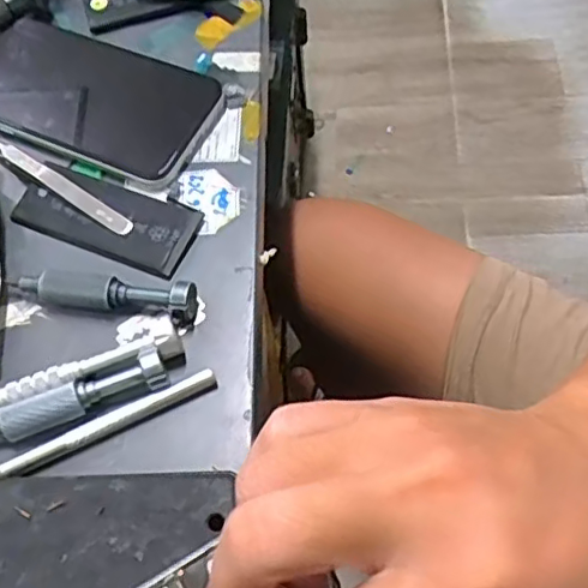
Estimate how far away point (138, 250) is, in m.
0.343
